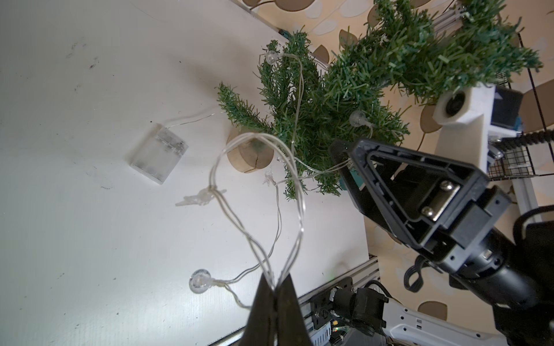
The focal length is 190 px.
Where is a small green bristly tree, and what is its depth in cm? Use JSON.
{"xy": [399, 56], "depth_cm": 17.0}
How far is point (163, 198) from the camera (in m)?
0.323
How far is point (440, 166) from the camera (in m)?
0.151
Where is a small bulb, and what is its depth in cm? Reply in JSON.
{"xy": [200, 281], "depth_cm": 33.5}
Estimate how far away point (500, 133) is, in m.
0.173
